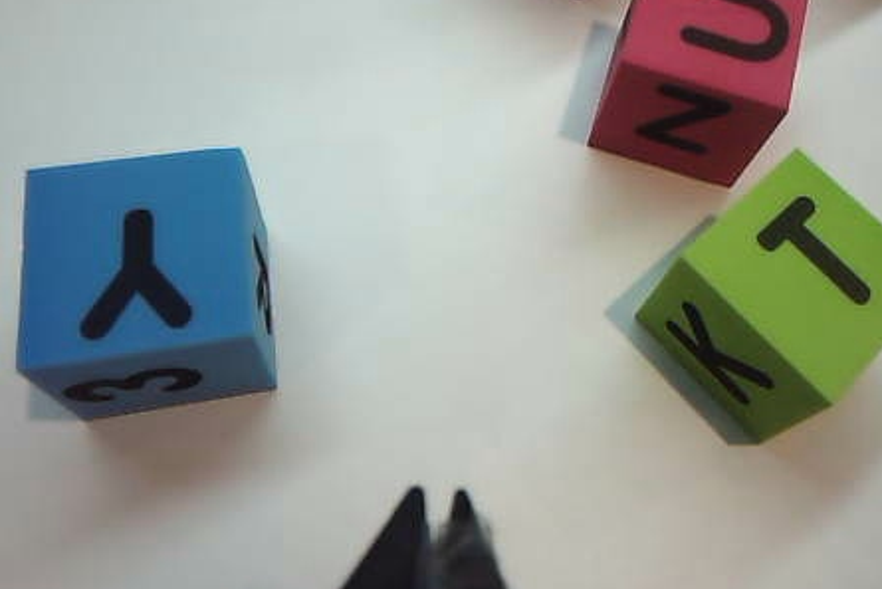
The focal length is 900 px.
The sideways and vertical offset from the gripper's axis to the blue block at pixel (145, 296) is 7.8 cm left and 4.8 cm down.
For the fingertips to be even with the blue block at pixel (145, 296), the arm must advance 10.2 cm.
